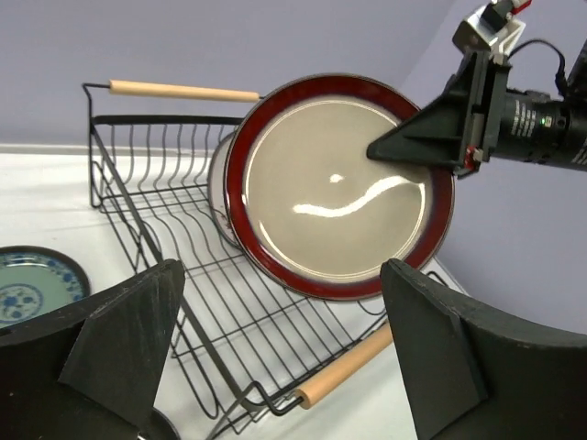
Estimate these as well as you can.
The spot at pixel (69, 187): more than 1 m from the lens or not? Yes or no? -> No.
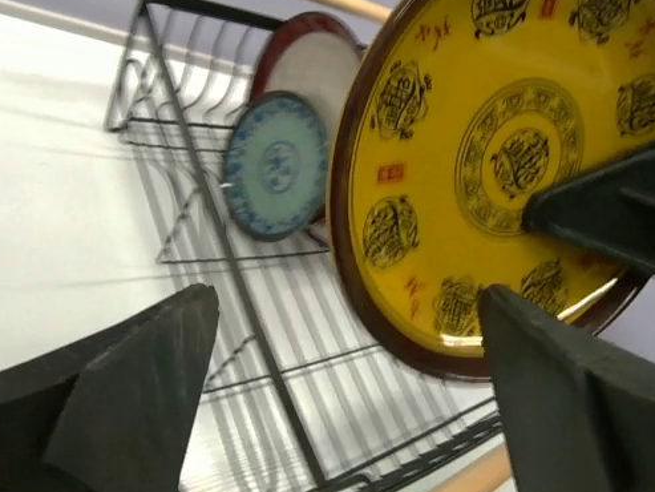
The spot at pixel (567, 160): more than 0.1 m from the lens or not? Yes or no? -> Yes.
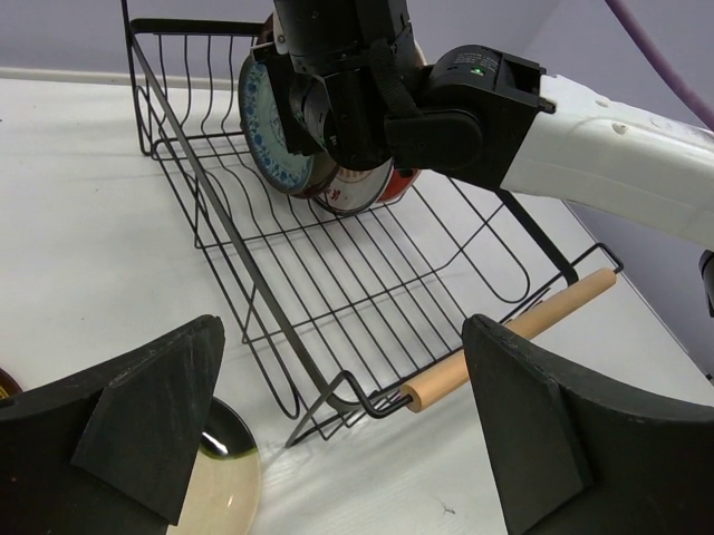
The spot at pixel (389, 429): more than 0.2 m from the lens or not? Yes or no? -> Yes.
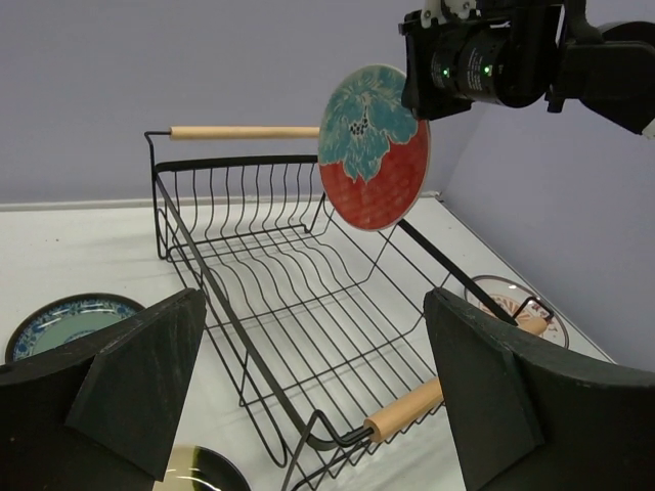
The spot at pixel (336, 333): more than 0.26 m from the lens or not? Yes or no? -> Yes.
